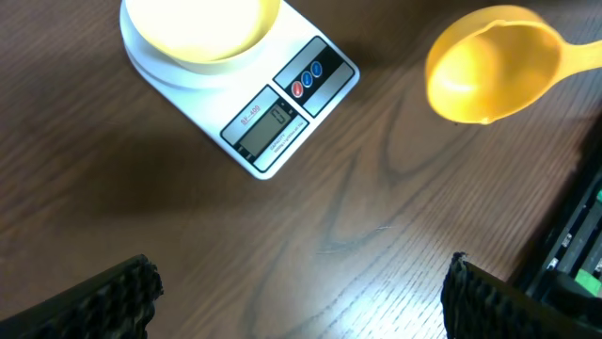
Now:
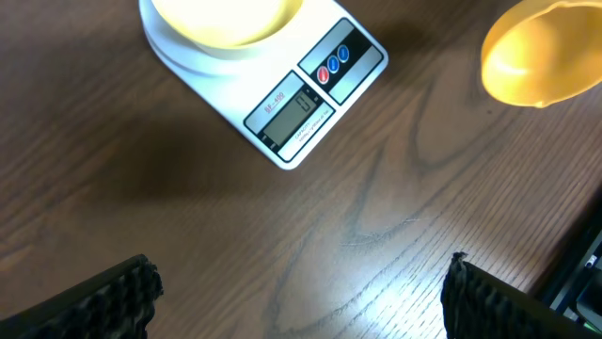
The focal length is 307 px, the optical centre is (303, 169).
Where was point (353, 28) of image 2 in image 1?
[325, 46]
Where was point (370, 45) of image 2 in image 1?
[342, 62]
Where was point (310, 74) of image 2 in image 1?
[285, 88]
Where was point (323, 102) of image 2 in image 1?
[297, 114]
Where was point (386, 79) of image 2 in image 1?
[357, 93]
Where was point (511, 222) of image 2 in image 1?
[479, 228]
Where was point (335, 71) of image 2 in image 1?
[309, 85]
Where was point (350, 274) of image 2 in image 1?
[325, 281]
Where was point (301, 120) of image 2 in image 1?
[276, 131]
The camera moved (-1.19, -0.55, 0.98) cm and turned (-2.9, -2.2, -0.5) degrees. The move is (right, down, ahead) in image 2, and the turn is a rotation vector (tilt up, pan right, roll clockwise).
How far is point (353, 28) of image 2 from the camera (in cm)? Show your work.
Match in image 1: (325, 46)
Lens distortion: small
Corrected for the turn = (325, 46) rotated by (2.9, 2.2, 0.5) degrees = (339, 27)
Disparity in x = 339 - 353 = -14 px
Pixels from centre = 339 - 303 = 36 px
Depth = (focal length * move right - pixels from centre * move ahead) / disparity = (307 * (-1.19) - 36 * 0.98) / (-14) = (-365.33 - 35.28) / (-14) = -400.61 / (-14) = 28.6 cm
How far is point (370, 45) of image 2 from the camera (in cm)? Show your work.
Match in image 1: (342, 62)
Lens distortion: small
Corrected for the turn = (342, 62) rotated by (2.9, 2.2, 0.5) degrees = (356, 44)
Disparity in x = 356 - 370 = -14 px
Pixels from centre = 356 - 303 = 53 px
Depth = (focal length * move right - pixels from centre * move ahead) / disparity = (307 * (-1.19) - 53 * 0.98) / (-14) = (-365.33 - 51.94) / (-14) = -417.27 / (-14) = 29.8 cm
